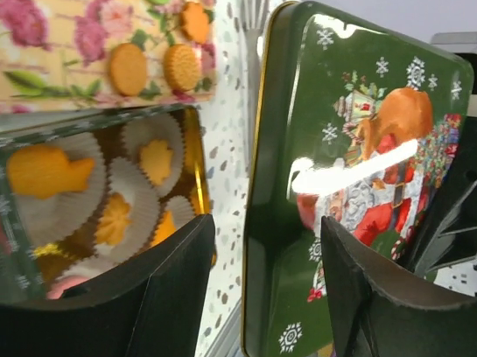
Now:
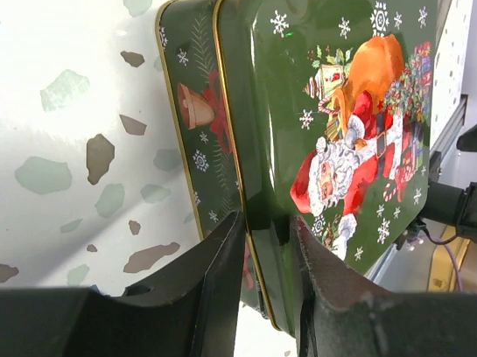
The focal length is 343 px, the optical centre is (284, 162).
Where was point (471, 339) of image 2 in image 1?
on the gripper
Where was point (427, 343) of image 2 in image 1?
on the gripper
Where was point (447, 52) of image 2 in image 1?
hidden
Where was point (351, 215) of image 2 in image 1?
hidden
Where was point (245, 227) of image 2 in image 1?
moved
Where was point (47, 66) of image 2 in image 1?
out of view
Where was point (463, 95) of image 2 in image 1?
hidden
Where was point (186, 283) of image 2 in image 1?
on the gripper
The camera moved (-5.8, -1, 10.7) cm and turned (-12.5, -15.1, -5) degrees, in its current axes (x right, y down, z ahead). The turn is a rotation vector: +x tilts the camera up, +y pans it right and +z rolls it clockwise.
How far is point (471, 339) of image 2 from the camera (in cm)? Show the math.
In image 1: it moves with the camera, so can't triangulate
Depth by eye ~ 3.0 cm
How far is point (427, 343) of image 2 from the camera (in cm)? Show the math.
In image 1: it moves with the camera, so can't triangulate
Depth by eye ~ 3.0 cm
